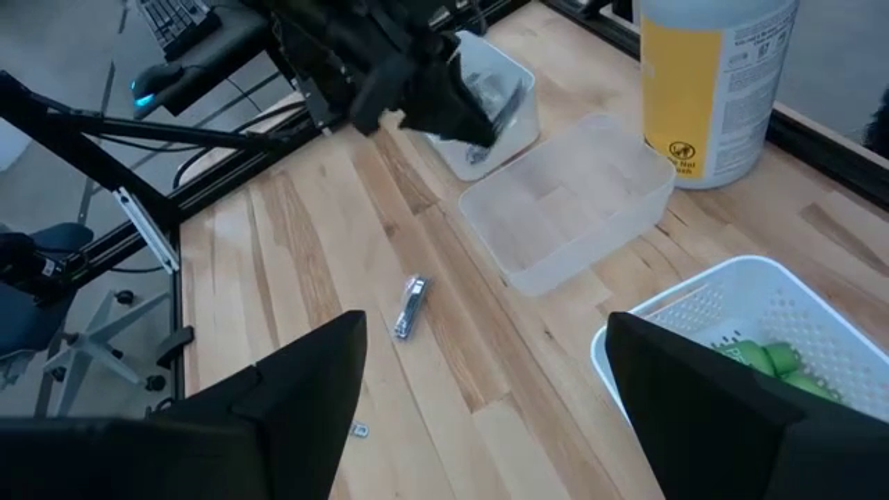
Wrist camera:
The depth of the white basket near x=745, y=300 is 355mm.
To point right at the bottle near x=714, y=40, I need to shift 187mm right and 87mm up.
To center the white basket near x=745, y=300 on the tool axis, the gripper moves 230mm right and 105mm down.
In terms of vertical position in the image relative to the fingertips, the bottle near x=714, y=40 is further up.
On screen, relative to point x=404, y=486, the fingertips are higher.
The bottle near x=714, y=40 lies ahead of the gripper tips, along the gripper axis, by 263mm.
